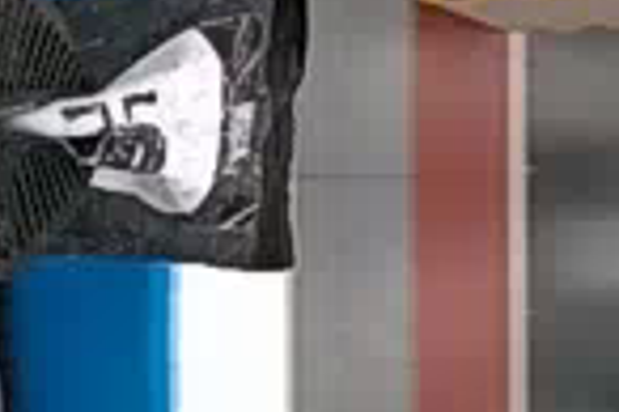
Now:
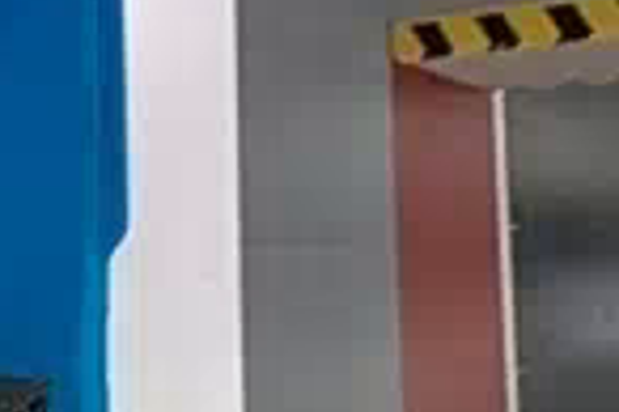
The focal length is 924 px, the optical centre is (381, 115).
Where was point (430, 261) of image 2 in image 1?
[443, 200]
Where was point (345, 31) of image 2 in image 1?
out of view
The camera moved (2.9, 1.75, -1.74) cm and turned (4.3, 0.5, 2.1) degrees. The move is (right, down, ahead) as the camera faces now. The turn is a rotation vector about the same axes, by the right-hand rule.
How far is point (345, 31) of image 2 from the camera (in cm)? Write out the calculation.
Match in image 1: out of view, so can't triangulate
Depth: about 229.9 cm
